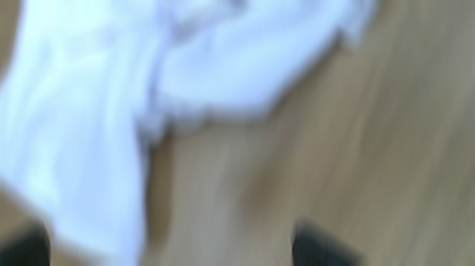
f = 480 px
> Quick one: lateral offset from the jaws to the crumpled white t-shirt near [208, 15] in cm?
Right: 1.9 cm
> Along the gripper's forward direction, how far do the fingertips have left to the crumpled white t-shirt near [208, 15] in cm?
17.5 cm
